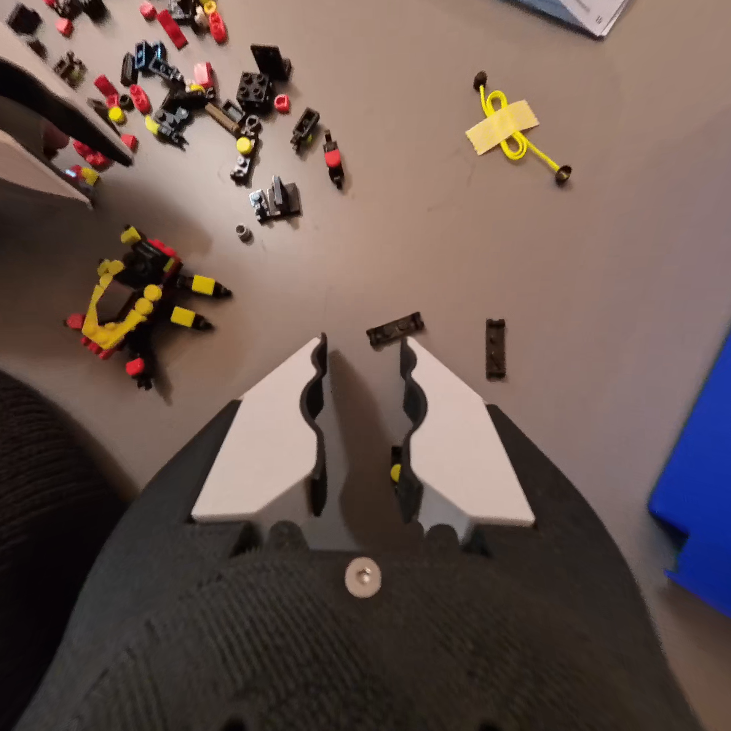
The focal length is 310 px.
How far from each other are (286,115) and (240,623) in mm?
223

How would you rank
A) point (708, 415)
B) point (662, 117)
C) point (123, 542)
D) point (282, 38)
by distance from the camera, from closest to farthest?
point (123, 542) < point (708, 415) < point (662, 117) < point (282, 38)

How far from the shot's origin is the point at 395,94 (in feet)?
0.55

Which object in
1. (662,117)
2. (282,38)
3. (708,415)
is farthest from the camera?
(282,38)

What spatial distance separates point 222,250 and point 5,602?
0.17 meters

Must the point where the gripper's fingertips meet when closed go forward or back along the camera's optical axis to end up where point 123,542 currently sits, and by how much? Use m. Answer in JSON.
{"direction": "back", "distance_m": 0.095}

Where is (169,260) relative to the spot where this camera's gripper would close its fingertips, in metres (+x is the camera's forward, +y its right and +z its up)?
(0.003, -0.100, 0.039)

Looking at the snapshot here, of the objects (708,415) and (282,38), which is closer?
(708,415)

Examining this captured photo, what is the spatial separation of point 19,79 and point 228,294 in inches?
4.21

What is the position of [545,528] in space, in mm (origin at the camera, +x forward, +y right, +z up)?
(61, 36, -32)

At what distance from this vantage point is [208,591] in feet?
0.16

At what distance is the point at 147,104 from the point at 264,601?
257 mm

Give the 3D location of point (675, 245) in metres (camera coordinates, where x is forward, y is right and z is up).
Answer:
(0.148, 0.150, 0.058)

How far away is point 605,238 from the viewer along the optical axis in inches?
5.97

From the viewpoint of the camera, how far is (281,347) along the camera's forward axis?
6.45 inches

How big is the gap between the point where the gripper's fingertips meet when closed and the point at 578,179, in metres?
0.13

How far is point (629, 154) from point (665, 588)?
205 millimetres

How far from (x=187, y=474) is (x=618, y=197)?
0.22 meters

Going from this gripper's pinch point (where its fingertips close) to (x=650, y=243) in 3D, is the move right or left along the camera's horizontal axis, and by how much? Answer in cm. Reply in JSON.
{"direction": "right", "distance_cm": 13.9}

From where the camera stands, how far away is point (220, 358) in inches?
6.56

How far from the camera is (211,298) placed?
170 mm

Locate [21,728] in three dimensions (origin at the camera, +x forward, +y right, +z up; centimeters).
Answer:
(3.9, -4.4, -4.6)

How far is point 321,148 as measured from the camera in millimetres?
171

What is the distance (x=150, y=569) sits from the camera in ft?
0.18

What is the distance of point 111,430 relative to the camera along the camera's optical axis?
169 millimetres

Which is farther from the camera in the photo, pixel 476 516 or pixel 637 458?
pixel 637 458
